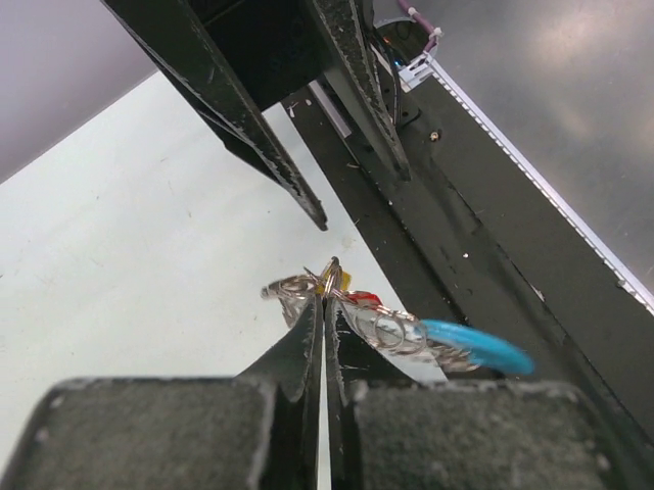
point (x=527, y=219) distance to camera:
13.6 in
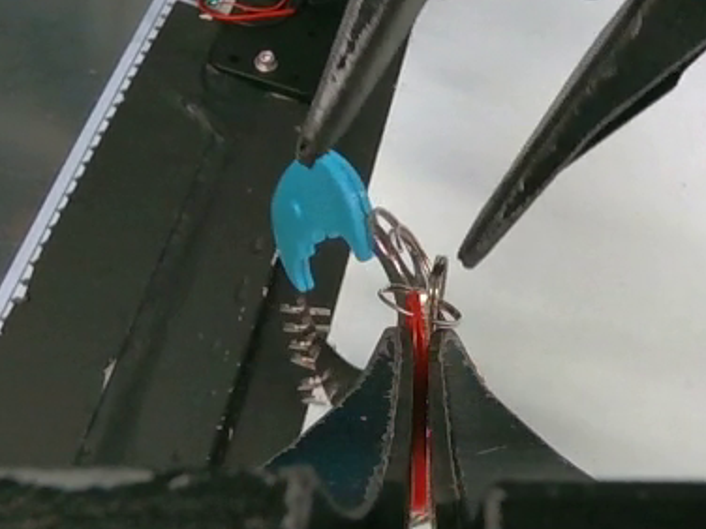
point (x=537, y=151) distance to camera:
6.0 in
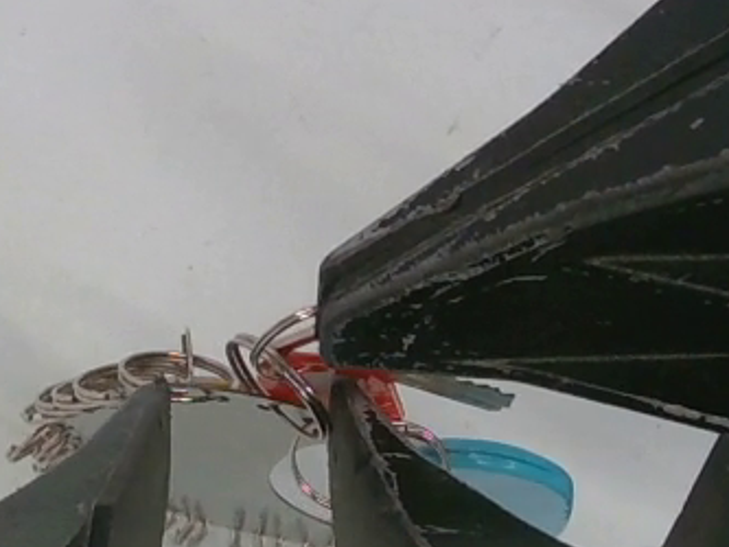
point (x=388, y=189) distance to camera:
15.5 in
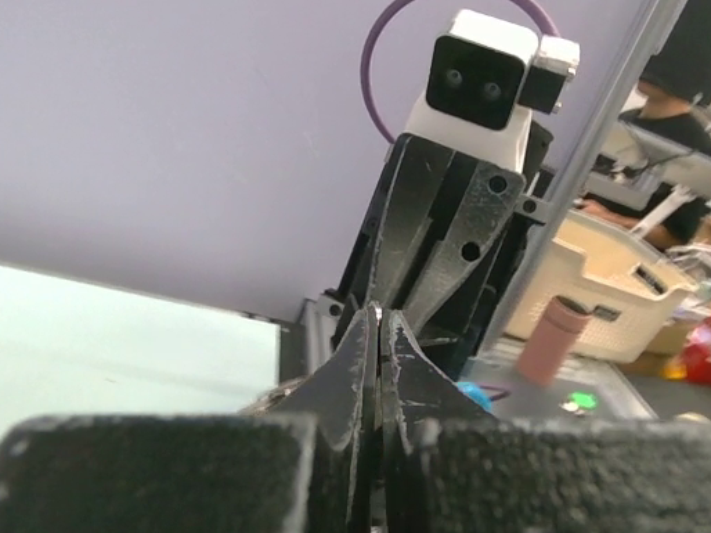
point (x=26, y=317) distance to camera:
23.8 in
